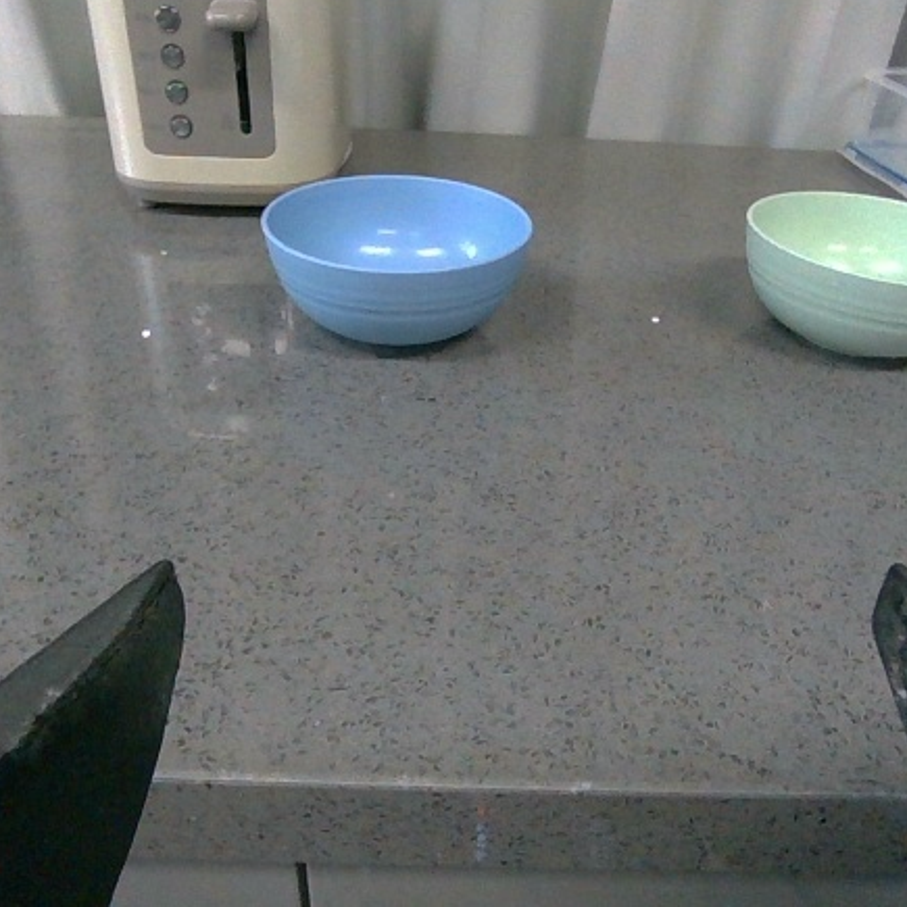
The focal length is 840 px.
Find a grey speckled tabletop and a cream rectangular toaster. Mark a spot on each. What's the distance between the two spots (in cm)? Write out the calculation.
Grey speckled tabletop: pixel (445, 534), depth ≈ 30.4 cm
Cream rectangular toaster: pixel (211, 53), depth ≈ 50.1 cm
Offset in the image plane ≈ 29.9 cm
Depth offset = 50.1 - 30.4 = 19.7 cm
Total distance = √(offset in the image plane² + depth offset²) = √(29.9² + 19.7²) = 35.8 cm
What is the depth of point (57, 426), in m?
0.35
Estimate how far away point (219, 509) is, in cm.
31.0
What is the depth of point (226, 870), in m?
0.24
